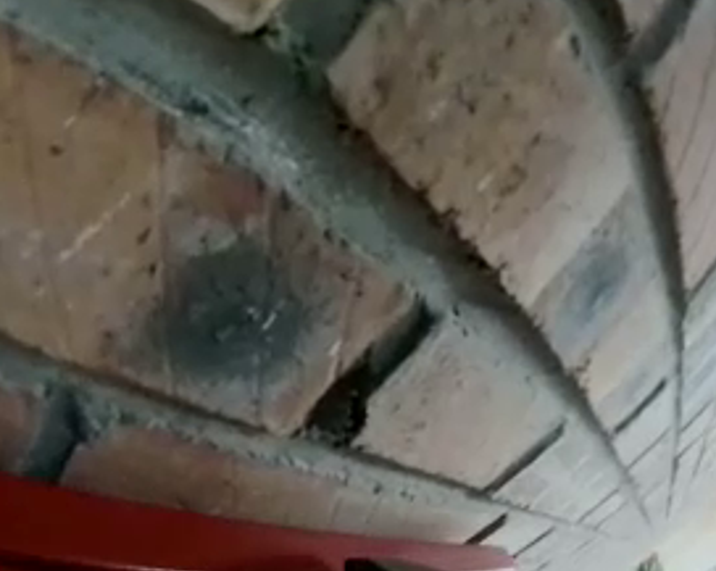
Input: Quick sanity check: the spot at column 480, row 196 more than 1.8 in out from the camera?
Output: yep
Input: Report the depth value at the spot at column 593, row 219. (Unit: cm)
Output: 10.3 cm
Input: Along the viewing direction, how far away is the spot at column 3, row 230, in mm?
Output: 45 mm
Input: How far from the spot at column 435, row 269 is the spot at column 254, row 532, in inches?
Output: 3.5 in
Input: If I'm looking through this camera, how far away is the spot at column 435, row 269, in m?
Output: 0.088 m
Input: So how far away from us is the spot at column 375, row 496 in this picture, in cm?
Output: 13.1 cm
